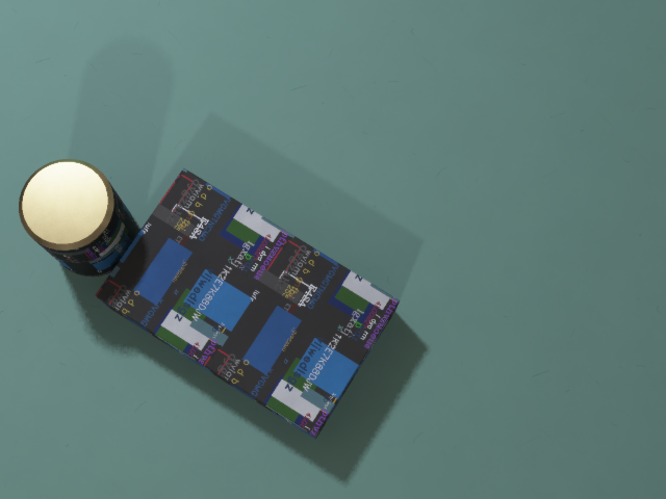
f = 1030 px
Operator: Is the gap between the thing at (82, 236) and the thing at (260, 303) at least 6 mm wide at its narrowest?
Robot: Yes.
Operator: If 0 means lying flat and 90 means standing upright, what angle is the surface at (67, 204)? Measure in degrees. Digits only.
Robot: 0
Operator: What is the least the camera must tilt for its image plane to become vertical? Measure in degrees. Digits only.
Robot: 77
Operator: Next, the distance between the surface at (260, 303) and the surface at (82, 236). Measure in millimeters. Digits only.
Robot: 152
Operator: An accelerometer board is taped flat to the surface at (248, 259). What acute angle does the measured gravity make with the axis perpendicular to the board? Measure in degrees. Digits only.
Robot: 0
